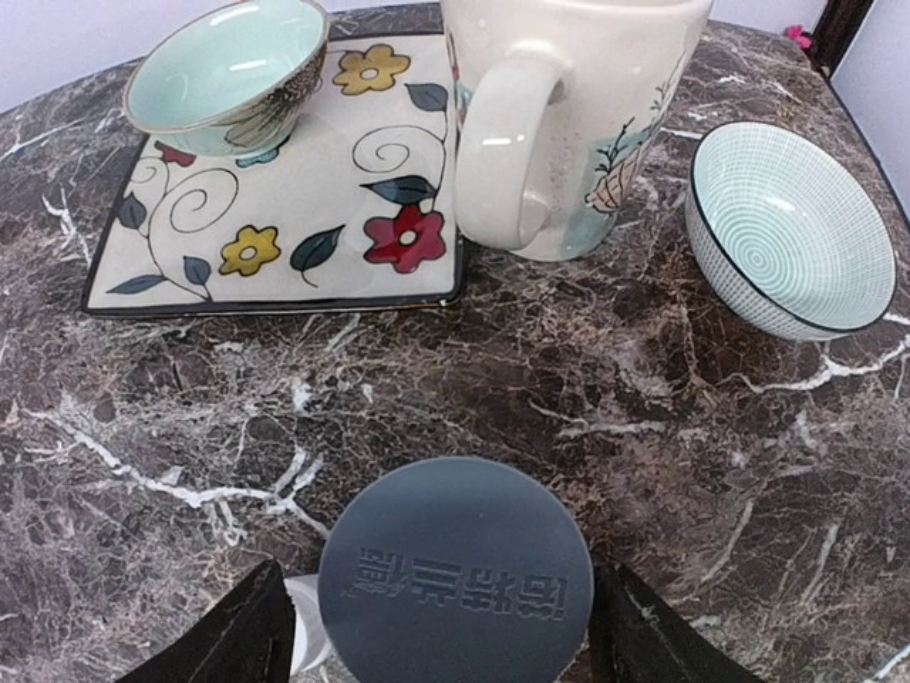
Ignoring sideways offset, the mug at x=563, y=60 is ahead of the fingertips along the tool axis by 0.074 metres.
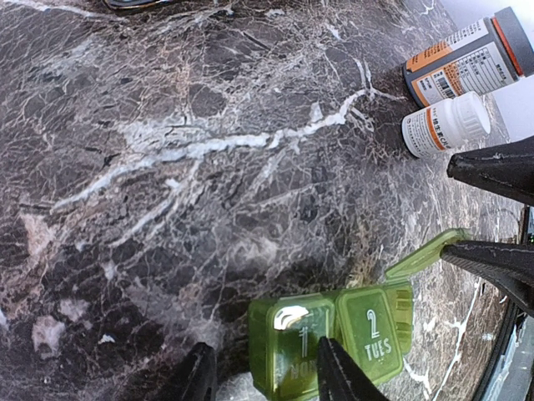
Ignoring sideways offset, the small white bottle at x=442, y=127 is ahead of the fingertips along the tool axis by 0.095 metres.
